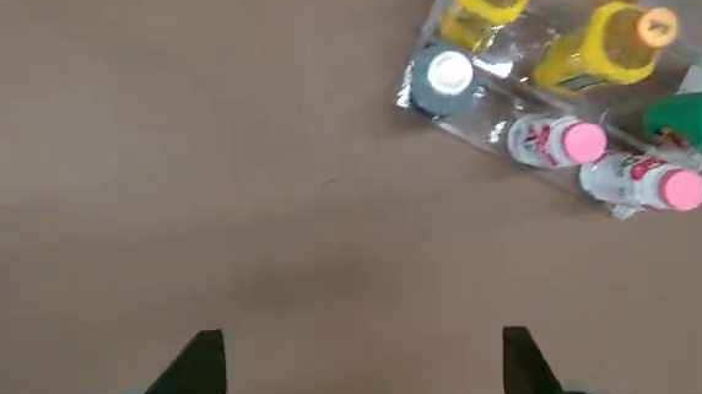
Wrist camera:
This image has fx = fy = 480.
Question: how far is the pink-capped bottle at column 541, row 139 away from the gripper tips
No need to be exact.
Answer: 400 millimetres.

Question: How far is the fingertip position from the smaller yellow bottle at column 622, row 39? No need to be exact.
Answer: 320 millimetres.

